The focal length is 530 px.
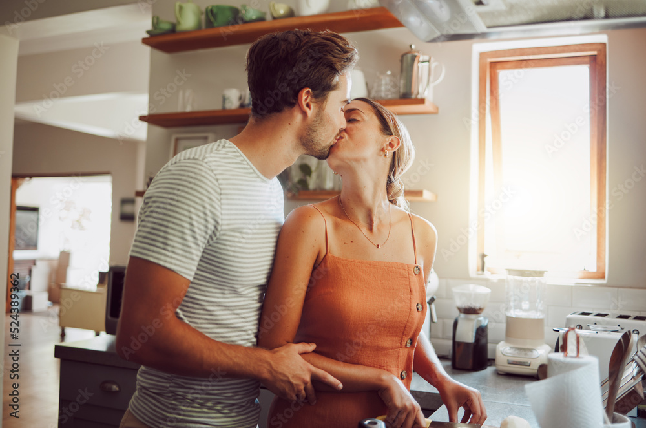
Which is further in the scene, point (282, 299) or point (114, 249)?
point (114, 249)

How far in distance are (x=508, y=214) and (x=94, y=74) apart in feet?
15.7

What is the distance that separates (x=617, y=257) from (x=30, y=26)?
144 inches

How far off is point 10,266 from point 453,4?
8.90 metres

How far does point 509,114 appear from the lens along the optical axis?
8.88 feet

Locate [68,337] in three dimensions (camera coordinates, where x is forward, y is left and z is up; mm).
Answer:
(7051, 3412, -1648)

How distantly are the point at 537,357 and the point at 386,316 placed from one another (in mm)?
1101

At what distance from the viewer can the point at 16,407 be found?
4.29 metres

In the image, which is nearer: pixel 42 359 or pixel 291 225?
pixel 291 225

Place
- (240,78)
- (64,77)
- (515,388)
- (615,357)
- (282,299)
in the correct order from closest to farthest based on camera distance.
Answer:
(615,357) < (282,299) < (515,388) < (240,78) < (64,77)

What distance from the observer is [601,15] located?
5.02ft

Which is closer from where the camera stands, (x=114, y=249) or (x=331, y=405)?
(x=331, y=405)

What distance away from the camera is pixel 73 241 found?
11.1m

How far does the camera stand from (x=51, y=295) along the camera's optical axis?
407 inches

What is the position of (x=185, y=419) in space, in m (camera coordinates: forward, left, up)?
(1.14, 0.30, -0.45)

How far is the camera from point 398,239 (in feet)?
4.80

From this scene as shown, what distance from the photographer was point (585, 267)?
2.50m

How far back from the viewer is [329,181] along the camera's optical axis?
2668mm

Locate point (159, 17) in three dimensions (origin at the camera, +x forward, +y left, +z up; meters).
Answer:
(3.13, 0.97, 1.17)

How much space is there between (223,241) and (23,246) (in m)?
10.8

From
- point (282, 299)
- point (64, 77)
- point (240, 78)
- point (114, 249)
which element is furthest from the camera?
point (114, 249)

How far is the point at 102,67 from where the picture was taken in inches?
220

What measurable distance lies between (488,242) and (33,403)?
4.06 metres
